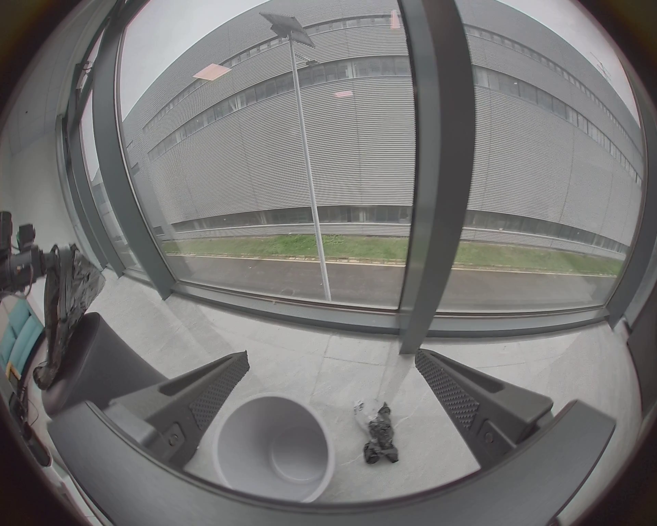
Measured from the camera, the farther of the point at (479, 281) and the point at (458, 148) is the point at (479, 281).
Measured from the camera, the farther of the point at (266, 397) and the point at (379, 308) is the point at (379, 308).
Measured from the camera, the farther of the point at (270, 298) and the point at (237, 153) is the point at (270, 298).
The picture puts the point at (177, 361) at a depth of 0.585 m.
